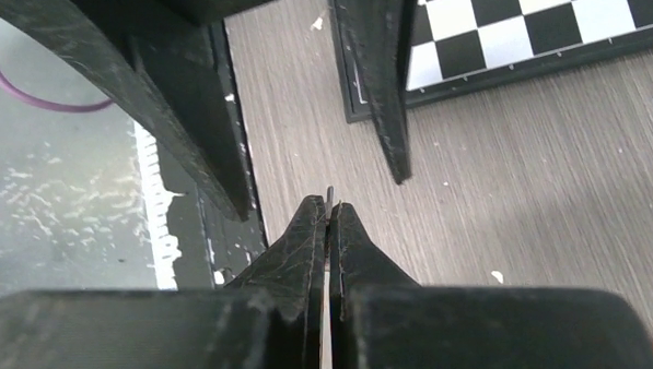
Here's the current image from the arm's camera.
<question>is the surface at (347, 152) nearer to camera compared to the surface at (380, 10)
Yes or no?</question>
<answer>No.</answer>
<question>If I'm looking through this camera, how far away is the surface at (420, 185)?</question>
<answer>39.9 cm.</answer>
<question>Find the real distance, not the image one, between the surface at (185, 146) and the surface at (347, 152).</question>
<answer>28.3 cm.</answer>
